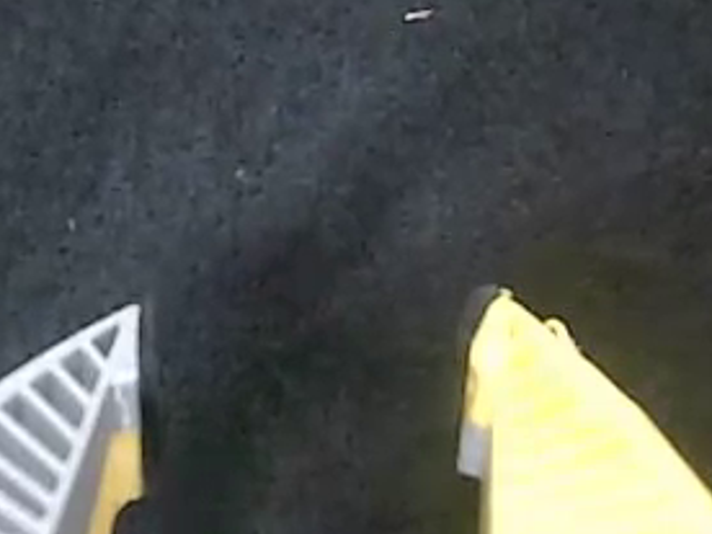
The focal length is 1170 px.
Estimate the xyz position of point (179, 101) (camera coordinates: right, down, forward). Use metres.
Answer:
(-0.022, -0.021, 0.145)

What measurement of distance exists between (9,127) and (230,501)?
2.12 inches

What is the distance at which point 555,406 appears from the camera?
114 mm

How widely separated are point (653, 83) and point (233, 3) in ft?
0.180

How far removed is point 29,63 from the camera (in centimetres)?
14.1

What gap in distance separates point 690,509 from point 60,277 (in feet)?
0.257

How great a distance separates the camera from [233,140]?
0.146 meters

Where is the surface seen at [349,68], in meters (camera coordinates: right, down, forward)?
(-0.001, -0.025, 0.148)

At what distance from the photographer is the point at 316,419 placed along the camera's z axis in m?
0.148

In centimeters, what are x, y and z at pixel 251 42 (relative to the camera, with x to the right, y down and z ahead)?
(-1.3, -2.8, 14.6)

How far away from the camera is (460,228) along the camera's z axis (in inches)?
5.94

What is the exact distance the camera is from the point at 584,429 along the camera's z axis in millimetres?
110

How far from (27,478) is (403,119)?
0.069 m

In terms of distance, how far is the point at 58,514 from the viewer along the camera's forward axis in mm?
99

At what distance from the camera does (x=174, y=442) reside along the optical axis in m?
0.145

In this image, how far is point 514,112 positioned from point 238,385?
49mm

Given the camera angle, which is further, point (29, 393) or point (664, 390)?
point (664, 390)

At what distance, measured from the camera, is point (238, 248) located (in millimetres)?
146

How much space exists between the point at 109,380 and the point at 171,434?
0.030 metres

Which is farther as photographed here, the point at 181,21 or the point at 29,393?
the point at 181,21
